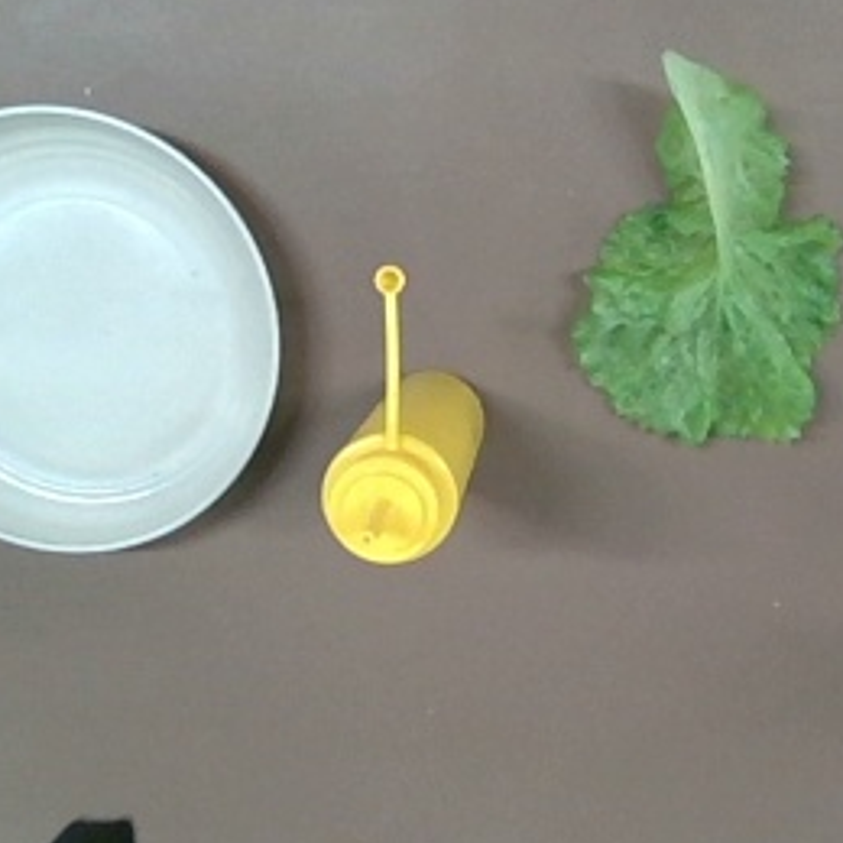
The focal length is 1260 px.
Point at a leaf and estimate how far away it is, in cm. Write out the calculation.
Position in the image: (714, 296)
Endpoints: (668, 433), (774, 134)
Size in the image = sqrt((774 - 668)^2 + (433 - 134)^2) = 317 px
Real size ≈ 13.9 cm
Distance from the camera = focal length * real size / size in the image = 1260 * 13.9 / 317 = 55.2 cm
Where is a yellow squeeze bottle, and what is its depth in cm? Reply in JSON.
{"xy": [400, 478], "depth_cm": 43.0}
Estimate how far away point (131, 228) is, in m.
0.562
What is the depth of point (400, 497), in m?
0.430
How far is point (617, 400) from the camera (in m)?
0.569
